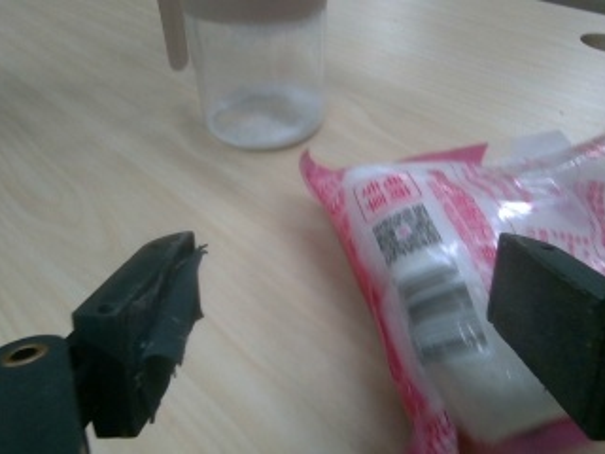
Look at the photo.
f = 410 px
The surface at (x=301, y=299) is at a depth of 18.0 centimetres.
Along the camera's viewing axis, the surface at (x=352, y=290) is 18.4 centimetres out.
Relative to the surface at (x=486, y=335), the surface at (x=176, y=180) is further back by 12.1 centimetres.
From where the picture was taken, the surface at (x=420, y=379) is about 11.8 centimetres away.
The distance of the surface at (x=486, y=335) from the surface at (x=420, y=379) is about 2.3 centimetres.
